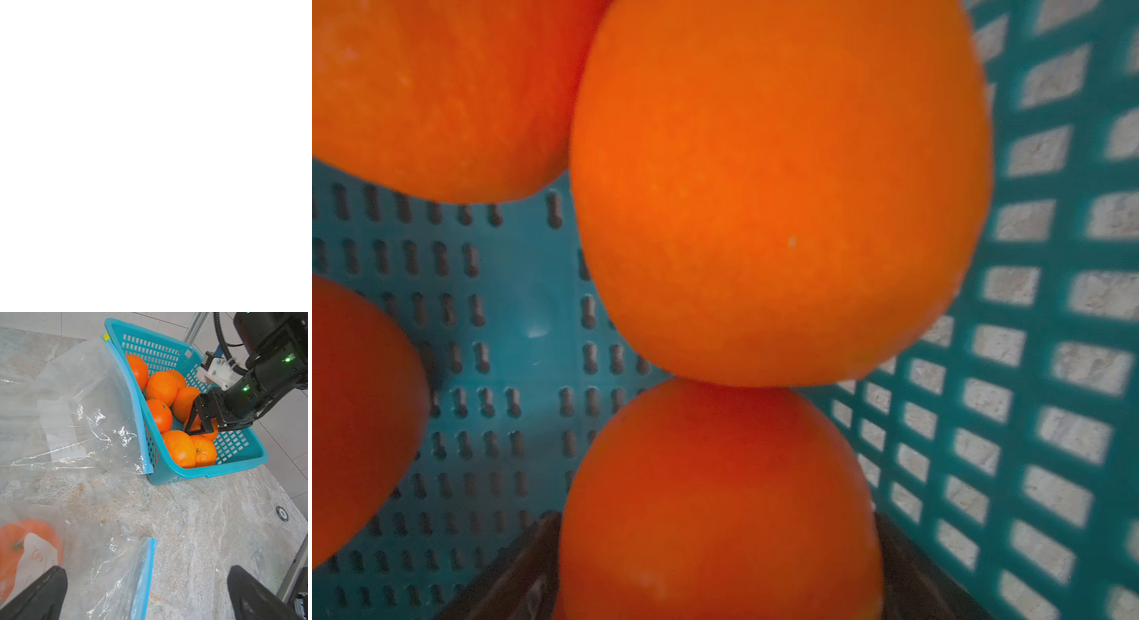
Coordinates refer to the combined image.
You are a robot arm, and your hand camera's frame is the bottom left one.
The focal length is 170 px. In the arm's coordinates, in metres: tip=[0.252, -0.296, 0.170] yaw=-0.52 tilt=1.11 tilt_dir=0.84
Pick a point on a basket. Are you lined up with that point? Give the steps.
Basket: at (188, 471)
Going straight down, the gripper lands at: (99, 583)
Offset right in the image ≈ 0.086 m
Offset up in the image ≈ 0.123 m
Image right, in the arm's axes = (cos(yaw), sin(yaw)) = (cos(-0.52), sin(-0.52)) = (0.868, -0.497)
Image up, in the arm's axes = (-sin(yaw), cos(yaw)) = (0.497, 0.868)
Move = offset right * image right + offset up * image up = 0.086 * (0.868, -0.497) + 0.123 * (0.497, 0.868) = (0.136, 0.064) m
Goal = tip + move = (0.252, -0.296) + (0.136, 0.064) = (0.388, -0.232) m
Distance to move = sqrt(0.136^2 + 0.064^2) = 0.150 m
Lined up (within 0.02 m)? 0.150 >= 0.02, so no
